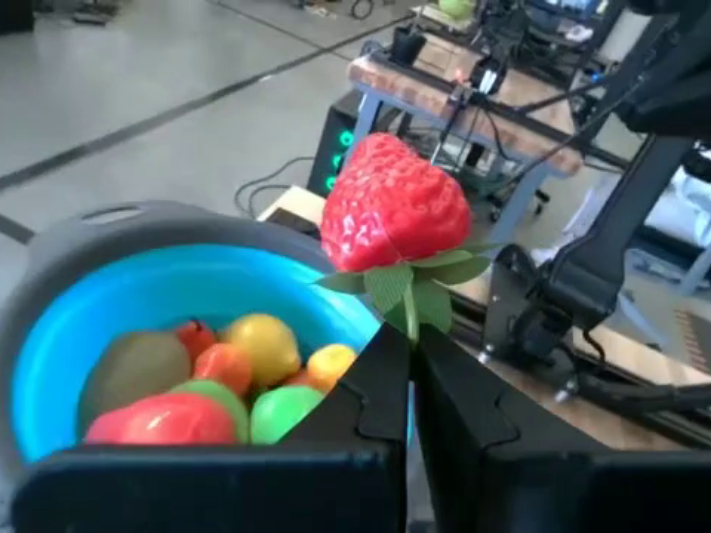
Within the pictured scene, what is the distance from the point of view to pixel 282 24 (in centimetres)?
475.3

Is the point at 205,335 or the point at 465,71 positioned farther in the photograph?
the point at 465,71

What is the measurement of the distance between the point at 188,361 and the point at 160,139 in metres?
2.491

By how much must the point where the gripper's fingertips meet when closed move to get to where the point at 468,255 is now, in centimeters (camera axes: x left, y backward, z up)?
(-1.3, 0.5, 2.2)

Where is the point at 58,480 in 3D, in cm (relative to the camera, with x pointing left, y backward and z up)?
(2.2, -3.5, -1.6)

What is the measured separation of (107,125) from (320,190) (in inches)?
45.43

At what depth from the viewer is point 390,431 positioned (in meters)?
0.061

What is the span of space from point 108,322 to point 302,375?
10.7 cm

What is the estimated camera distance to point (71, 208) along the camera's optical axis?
186.6 cm

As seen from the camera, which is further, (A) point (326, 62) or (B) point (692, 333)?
(A) point (326, 62)

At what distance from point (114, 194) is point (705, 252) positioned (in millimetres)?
2373

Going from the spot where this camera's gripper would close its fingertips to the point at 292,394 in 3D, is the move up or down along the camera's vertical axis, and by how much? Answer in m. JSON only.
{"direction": "down", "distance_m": 0.039}

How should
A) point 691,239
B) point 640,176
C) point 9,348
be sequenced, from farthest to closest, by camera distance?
point 691,239 > point 640,176 > point 9,348

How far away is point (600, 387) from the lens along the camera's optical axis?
0.587 metres

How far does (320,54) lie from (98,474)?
485.4 centimetres

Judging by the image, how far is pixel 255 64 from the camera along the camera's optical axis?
3.706 m

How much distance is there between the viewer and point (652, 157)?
0.481 metres

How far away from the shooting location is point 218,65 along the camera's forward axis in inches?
135.75

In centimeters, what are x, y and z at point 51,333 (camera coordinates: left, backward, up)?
(14.1, -22.2, -3.1)

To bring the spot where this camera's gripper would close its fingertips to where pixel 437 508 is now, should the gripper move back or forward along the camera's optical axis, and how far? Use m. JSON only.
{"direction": "back", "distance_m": 0.029}

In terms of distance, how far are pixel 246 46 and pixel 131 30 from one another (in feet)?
2.877

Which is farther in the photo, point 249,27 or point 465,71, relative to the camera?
point 249,27

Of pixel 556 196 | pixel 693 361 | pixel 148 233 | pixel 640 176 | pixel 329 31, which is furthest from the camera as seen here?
pixel 329 31

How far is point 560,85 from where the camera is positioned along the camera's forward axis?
81.97 inches

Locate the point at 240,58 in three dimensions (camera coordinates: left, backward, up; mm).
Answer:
(878, -3691, 1593)

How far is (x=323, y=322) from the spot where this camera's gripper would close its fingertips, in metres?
0.192

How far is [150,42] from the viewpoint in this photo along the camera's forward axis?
340.4 centimetres
